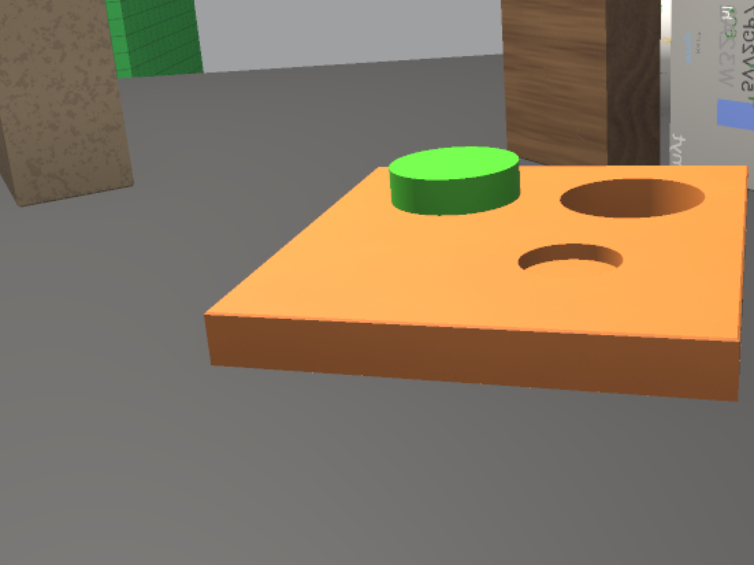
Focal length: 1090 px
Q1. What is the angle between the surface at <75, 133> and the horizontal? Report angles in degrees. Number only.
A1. 90

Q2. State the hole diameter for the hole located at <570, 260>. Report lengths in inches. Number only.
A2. 1.0

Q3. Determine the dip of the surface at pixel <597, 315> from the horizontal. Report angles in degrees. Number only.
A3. 0

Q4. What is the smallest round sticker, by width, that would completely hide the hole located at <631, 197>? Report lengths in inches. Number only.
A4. 1.5

